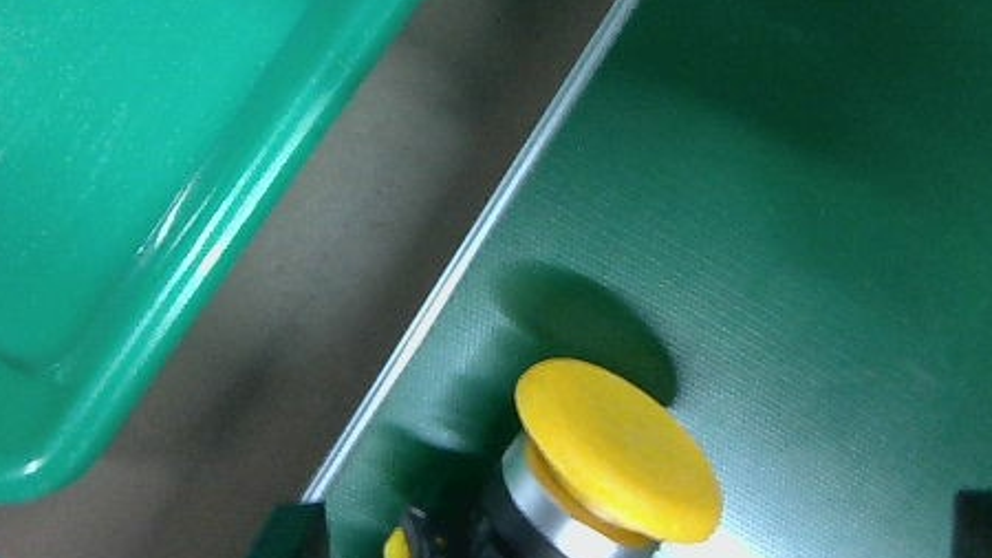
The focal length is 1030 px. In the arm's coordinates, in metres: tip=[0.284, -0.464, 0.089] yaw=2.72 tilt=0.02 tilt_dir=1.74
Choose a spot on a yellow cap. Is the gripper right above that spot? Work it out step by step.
Yellow cap: at (620, 453)
Spot straight below the gripper: (631, 505)
Error right in the picture ≈ -0.002 m
Error up in the picture ≈ 0.007 m
Picture right, in the arm's axes = (cos(yaw), sin(yaw)) = (cos(2.72), sin(2.72)) = (-0.912, 0.409)
Picture up, in the arm's axes = (-sin(yaw), cos(yaw)) = (-0.409, -0.912)
Move = error right * picture right + error up * picture up = -0.002 * (-0.912, 0.409) + 0.007 * (-0.409, -0.912) = (-0.001, -0.007) m
Goal = tip + move = (0.284, -0.464) + (-0.001, -0.007) = (0.283, -0.471) m
Distance to move = sqrt((-0.001)^2 + (-0.007)^2) = 0.007 m
Lined up (within 0.02 m)? 0.007 < 0.02, so yes
